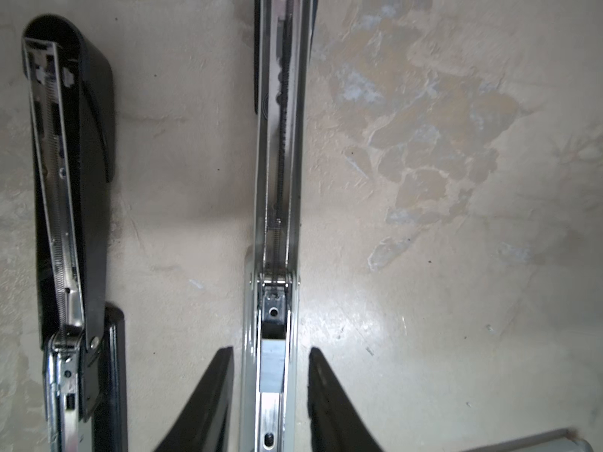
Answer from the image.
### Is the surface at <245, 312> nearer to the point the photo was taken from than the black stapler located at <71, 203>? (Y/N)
N

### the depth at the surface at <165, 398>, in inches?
6.3

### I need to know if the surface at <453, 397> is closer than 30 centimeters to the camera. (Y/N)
Y

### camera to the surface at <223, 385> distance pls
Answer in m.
0.075

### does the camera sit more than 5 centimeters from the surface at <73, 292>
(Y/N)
Y

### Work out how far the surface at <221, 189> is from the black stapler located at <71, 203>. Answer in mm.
71

